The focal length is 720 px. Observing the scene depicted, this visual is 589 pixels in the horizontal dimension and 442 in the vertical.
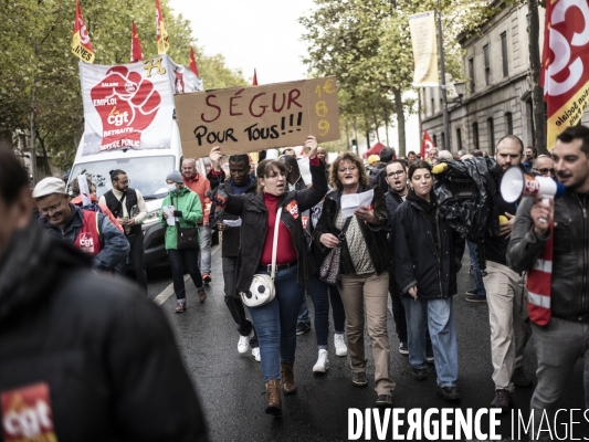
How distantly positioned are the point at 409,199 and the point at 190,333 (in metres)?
3.55

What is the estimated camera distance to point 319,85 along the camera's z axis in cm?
613

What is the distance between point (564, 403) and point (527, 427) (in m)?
0.82

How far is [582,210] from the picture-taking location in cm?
353

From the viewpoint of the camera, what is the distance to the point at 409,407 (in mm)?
5243

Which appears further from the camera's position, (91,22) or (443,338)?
(91,22)

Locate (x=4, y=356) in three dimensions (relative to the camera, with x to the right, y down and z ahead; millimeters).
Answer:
(-610, 285, 1525)

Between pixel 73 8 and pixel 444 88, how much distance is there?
45.5ft

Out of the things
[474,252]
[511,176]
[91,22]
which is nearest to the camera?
[511,176]

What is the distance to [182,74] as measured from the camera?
1509 centimetres

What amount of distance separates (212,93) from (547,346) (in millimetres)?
3688

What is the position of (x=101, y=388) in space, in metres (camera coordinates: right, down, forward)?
(-0.41, 0.36, 1.53)

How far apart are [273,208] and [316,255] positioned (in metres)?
0.68

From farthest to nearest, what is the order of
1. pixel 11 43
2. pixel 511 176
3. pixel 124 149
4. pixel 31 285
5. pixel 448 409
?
pixel 11 43 > pixel 124 149 > pixel 448 409 > pixel 511 176 > pixel 31 285

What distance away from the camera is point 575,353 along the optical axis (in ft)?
11.8

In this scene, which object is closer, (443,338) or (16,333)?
(16,333)

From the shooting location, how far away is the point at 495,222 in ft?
17.0

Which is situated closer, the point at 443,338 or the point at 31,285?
the point at 31,285

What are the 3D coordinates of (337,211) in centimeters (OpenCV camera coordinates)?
(35, -8, 584)

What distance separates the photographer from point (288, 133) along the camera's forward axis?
6.10 metres

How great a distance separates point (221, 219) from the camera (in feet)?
24.3

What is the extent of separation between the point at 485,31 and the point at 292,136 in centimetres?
3191

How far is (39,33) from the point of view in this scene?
23.9 meters
